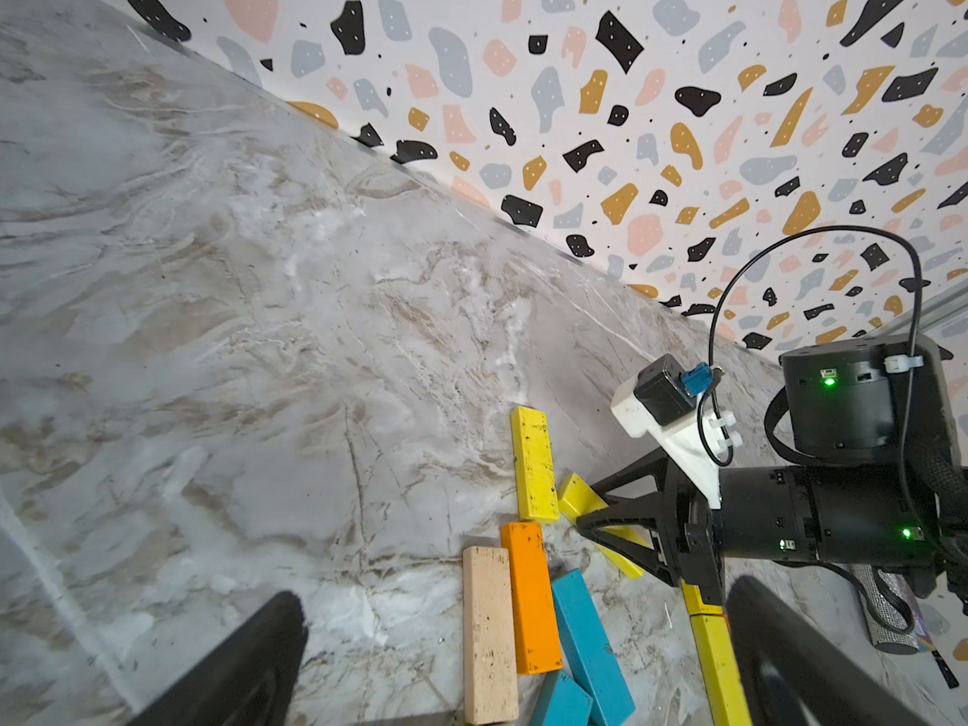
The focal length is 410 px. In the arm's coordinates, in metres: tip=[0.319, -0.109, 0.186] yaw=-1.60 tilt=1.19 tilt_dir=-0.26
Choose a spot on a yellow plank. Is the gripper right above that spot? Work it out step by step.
Yellow plank: pixel (529, 421)
Spot straight below the gripper: (334, 665)
Gap right in the picture ≈ 0.118 m
Gap up in the picture ≈ 0.166 m
Picture right, in the arm's axes = (cos(yaw), sin(yaw)) = (cos(-1.60), sin(-1.60)) = (-0.029, -1.000)
Picture up, in the arm's axes = (-sin(yaw), cos(yaw)) = (1.000, -0.029)
Move = gap right × picture right + gap up × picture up = 0.118 × (-0.029, -1.000) + 0.166 × (1.000, -0.029) = (0.163, -0.123) m
Target = tip + move = (0.319, -0.109) + (0.163, -0.123) = (0.482, -0.232) m
Distance to move = √(0.163² + (-0.123)²) = 0.204 m
Lined up (within 0.02 m)? 0.204 ≥ 0.02, so no
